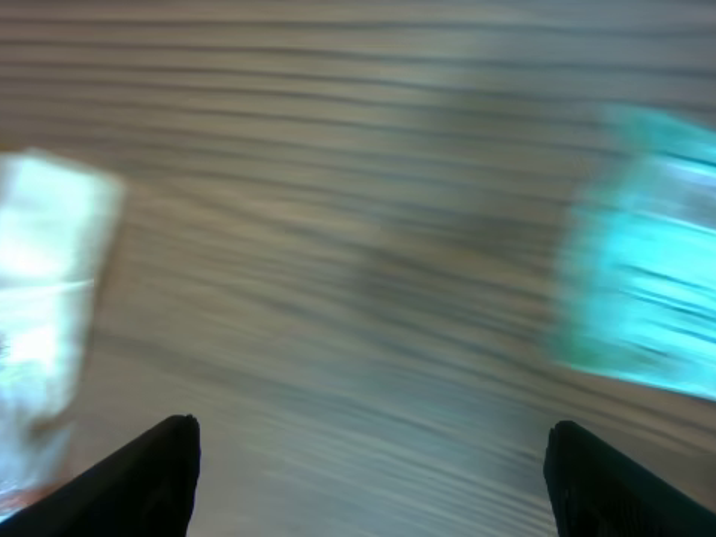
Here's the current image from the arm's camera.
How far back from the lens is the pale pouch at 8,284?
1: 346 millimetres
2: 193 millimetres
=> 2: 193 millimetres
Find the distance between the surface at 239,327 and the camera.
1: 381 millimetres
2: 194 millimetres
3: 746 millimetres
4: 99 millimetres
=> 2: 194 millimetres
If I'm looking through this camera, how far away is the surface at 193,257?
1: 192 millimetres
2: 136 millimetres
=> 1: 192 millimetres
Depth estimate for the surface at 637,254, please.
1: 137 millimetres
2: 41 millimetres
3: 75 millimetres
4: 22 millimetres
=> 1: 137 millimetres
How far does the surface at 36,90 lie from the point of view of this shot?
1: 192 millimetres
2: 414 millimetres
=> 1: 192 millimetres
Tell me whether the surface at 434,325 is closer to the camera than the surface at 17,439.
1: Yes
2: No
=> 1: Yes
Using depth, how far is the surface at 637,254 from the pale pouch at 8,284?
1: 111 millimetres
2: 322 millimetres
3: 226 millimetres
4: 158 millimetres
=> 3: 226 millimetres
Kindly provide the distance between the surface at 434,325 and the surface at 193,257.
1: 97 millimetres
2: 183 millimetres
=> 1: 97 millimetres
